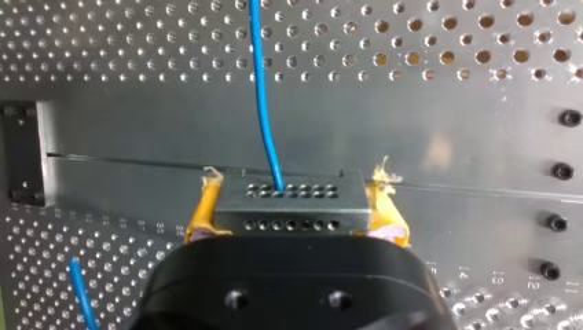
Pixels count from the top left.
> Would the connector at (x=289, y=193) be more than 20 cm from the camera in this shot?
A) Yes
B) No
B
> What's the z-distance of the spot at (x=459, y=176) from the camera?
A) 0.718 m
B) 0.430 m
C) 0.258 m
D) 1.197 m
C
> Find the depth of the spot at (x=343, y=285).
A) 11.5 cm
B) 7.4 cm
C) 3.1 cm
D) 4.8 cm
B
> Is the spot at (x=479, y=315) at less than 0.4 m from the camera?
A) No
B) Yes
B
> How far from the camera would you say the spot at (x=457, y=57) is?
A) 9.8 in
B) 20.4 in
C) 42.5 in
A
